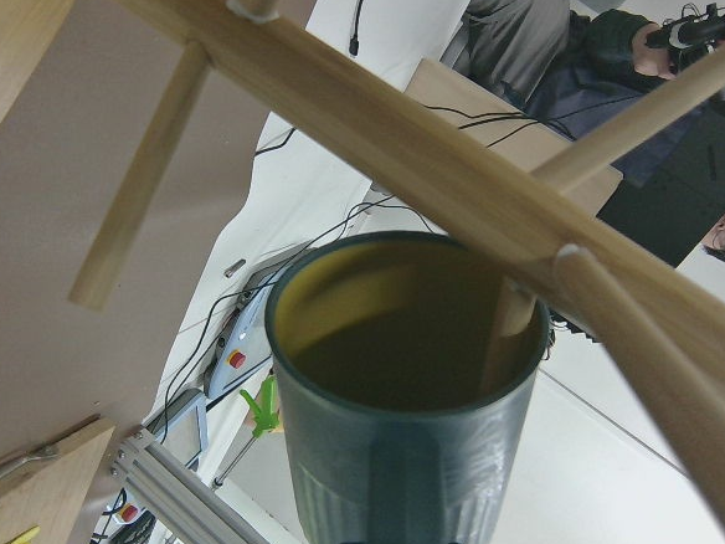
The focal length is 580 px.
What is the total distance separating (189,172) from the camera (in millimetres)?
432

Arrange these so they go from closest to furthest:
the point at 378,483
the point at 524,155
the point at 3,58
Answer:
the point at 378,483
the point at 3,58
the point at 524,155

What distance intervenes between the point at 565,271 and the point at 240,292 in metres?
0.860

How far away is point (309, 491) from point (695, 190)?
36.17 inches

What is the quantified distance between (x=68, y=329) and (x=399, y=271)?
0.325 metres

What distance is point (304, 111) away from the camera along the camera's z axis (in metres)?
0.156

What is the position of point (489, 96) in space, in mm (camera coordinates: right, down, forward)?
(227, -314, 1029)

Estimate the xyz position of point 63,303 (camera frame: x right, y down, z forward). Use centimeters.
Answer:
(-20.9, 2.2, 40.3)

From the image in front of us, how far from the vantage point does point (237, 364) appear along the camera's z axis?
3.333ft

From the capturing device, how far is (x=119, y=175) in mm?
368

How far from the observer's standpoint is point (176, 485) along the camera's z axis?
0.627 meters

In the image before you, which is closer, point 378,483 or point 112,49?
point 378,483

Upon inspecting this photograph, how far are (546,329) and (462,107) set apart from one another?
91.5 cm

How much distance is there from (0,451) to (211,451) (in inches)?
41.28

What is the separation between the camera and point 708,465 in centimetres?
7.9

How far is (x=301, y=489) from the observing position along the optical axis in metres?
0.177

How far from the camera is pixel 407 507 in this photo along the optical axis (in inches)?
4.95

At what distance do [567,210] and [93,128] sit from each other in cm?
28.0

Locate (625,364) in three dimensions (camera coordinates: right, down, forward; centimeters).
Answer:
(4.7, 1.6, 10.3)

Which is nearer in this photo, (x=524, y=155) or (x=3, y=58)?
(x=3, y=58)

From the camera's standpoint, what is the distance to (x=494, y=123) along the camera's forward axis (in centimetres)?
100.4

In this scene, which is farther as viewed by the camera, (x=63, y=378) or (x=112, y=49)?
(x=63, y=378)

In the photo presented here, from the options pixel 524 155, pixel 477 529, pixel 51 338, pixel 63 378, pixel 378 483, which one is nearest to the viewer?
pixel 378 483
